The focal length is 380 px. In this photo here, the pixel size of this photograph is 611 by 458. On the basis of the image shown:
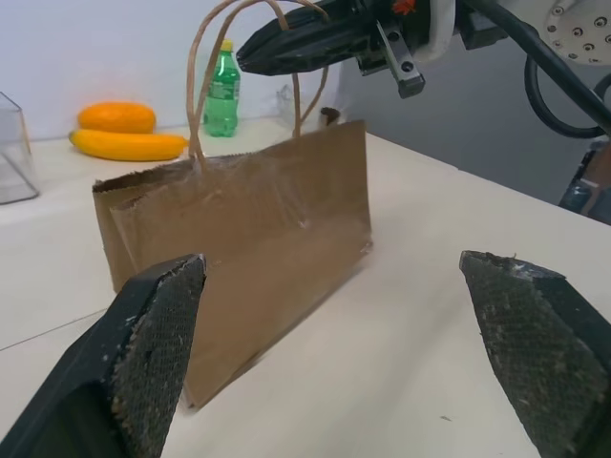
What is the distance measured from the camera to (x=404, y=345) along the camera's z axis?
300mm

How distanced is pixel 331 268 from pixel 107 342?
0.260 metres

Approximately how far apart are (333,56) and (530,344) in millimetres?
195

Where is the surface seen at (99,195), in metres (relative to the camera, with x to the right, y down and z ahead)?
(-0.091, -0.016, 0.166)

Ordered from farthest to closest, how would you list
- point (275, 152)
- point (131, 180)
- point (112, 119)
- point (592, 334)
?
point (112, 119) → point (275, 152) → point (131, 180) → point (592, 334)

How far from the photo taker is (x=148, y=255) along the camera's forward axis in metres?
0.177

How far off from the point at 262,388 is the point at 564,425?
8.24 inches

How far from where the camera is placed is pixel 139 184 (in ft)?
0.576

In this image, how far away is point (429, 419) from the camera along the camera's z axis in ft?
0.808

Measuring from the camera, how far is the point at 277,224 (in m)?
0.252

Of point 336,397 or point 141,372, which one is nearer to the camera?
point 141,372

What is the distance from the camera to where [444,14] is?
192mm

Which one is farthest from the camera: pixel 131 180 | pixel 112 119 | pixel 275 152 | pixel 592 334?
pixel 112 119

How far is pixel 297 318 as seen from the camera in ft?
0.983

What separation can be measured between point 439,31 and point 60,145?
52.9 centimetres

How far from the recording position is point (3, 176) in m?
0.393

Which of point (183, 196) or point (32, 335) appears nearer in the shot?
point (183, 196)

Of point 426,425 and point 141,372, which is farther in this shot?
point 426,425

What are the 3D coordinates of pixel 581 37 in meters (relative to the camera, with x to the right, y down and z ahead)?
(0.159, -0.112, 0.215)

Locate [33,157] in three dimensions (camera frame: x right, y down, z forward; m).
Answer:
(-0.352, -0.095, 0.481)

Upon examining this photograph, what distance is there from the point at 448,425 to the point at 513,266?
0.679ft

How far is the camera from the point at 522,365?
0.075m

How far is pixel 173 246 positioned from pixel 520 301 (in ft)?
0.514
